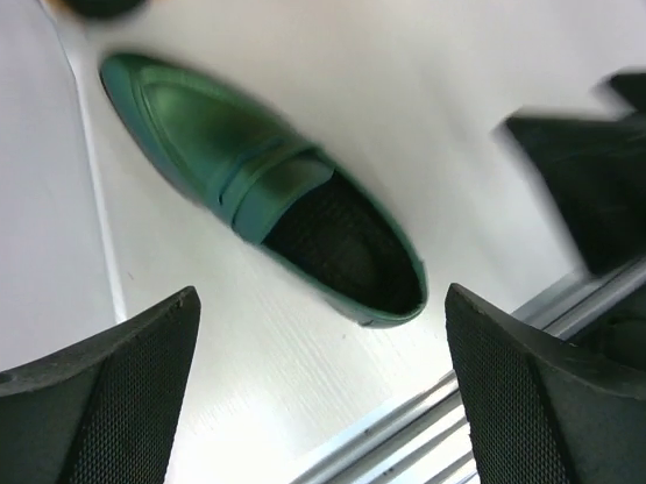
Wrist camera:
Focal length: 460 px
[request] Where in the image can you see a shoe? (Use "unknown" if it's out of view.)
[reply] [260, 184]
